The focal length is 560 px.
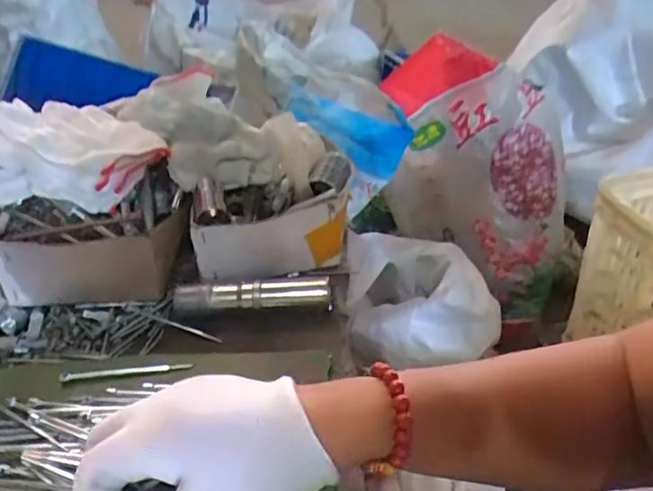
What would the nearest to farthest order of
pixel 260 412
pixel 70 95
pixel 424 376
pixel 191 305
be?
1. pixel 260 412
2. pixel 424 376
3. pixel 191 305
4. pixel 70 95

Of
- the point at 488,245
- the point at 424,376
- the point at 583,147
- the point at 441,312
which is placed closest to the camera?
the point at 424,376

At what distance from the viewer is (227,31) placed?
143.4 cm

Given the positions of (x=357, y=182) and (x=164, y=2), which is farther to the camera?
(x=164, y=2)

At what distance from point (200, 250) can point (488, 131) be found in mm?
769

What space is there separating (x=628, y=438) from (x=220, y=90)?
116.2cm

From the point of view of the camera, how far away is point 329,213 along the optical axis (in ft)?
1.512

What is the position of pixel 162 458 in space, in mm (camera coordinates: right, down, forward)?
(-73, 95, 250)

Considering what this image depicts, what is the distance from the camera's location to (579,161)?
1.260m

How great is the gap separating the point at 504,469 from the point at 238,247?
251mm

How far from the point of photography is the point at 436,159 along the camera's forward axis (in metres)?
1.114

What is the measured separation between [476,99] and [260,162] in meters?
0.655

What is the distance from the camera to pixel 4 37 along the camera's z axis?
4.732 ft

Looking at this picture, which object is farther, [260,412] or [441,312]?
[441,312]

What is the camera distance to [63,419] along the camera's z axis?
361 millimetres

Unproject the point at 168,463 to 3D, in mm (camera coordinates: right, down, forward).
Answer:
(-71, 97, 251)

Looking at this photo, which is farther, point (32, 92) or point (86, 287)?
point (32, 92)

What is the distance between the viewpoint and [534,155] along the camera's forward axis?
3.373 feet

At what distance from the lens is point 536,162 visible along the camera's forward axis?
40.86 inches

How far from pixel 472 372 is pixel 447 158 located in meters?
0.860

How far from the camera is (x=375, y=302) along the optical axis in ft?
3.451

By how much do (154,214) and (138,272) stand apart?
5.6 centimetres

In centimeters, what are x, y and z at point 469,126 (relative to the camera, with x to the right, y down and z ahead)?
(26.4, -22.0, 103.8)
